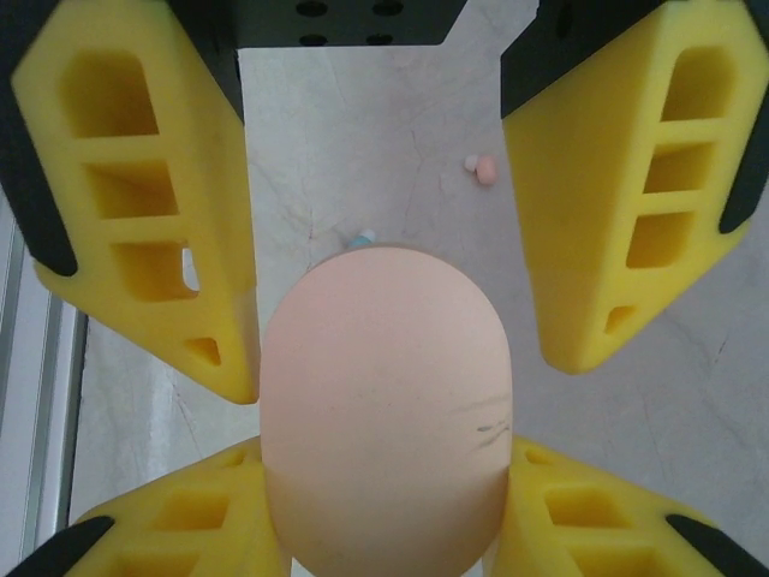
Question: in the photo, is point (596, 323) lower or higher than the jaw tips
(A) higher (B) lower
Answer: (A) higher

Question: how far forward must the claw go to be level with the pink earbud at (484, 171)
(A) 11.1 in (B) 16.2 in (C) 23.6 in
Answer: (A) 11.1 in

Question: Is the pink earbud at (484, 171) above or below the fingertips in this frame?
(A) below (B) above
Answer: (B) above

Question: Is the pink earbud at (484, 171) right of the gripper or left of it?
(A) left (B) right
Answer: (B) right

